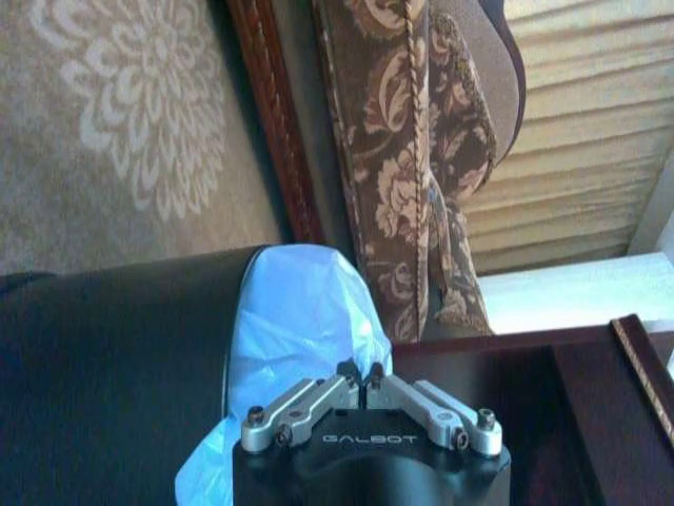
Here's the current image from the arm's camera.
closer one (pixel (277, 102), pixel (196, 286)) ... pixel (196, 286)
pixel (186, 136) range from camera ... 638 millimeters
pixel (241, 21) range from camera ... 700 millimeters
pixel (268, 40) camera distance ... 715 millimeters
measured depth of pixel (608, 265) ... 2593 millimeters
distance camera to pixel (277, 265) ... 246 millimeters
